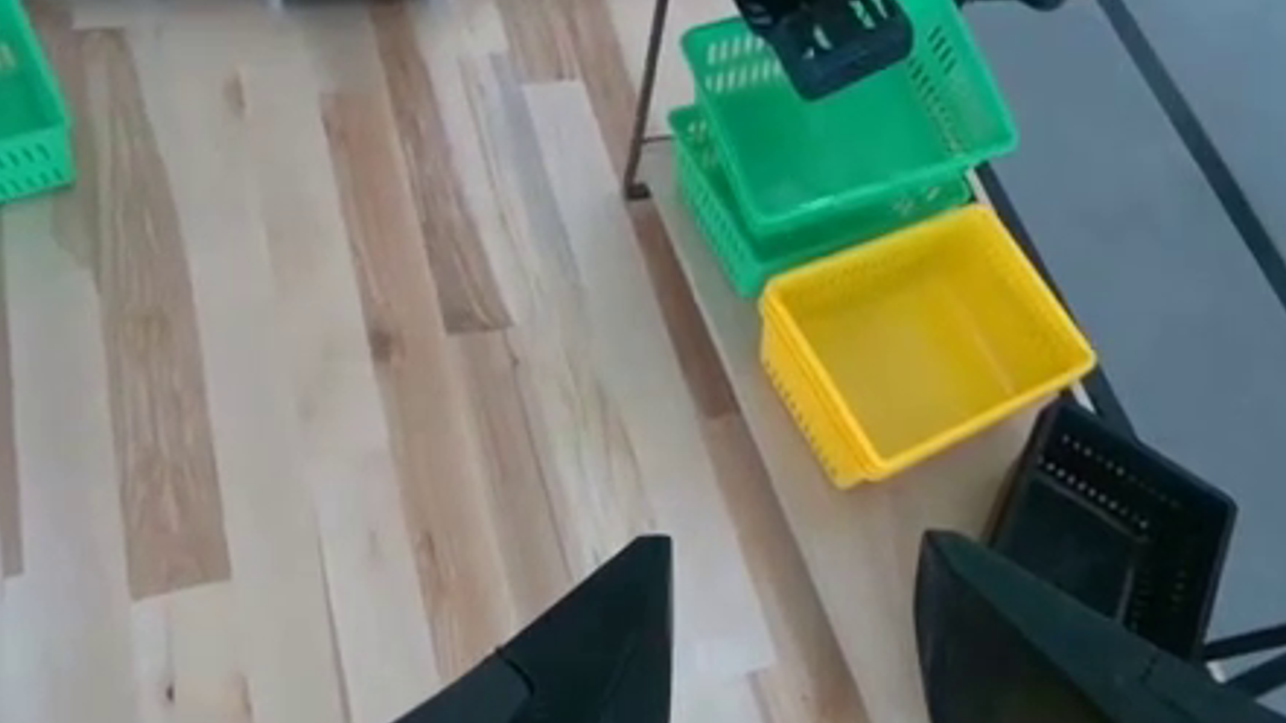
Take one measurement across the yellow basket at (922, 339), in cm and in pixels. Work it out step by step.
Physical size ≈ 16.1 cm
Edges: (784, 401), (1037, 274)
Size in the image = √((1037 - 784)² + (401 - 274)²) = 283 px
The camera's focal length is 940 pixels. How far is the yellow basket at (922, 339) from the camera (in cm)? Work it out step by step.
Depth = focal length · physical size / size in the image = 940 · 16.1 / 283 = 53.5 cm
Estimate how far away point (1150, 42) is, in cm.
226.6
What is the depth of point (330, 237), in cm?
56.6
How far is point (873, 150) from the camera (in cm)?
53.9
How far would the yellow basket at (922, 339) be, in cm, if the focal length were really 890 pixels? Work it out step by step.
Depth = focal length · physical size / size in the image = 890 · 16.1 / 283 = 50.6 cm
